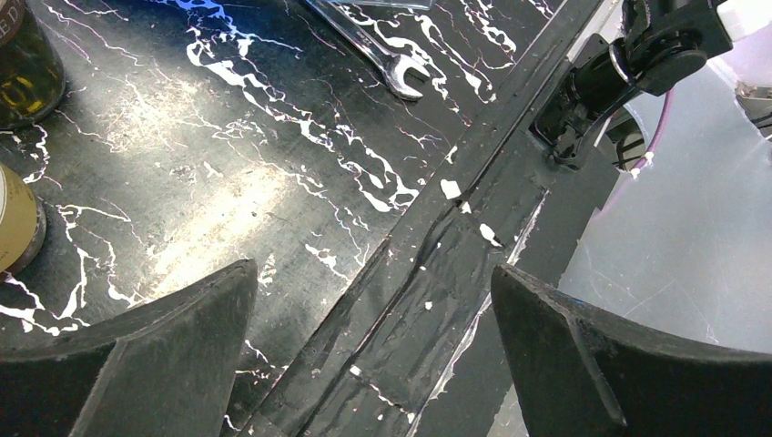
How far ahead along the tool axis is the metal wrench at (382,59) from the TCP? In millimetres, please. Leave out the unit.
265
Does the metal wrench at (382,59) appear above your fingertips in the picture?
Yes.
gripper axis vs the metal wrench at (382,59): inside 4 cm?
No.
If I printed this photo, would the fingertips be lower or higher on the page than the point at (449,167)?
Lower.
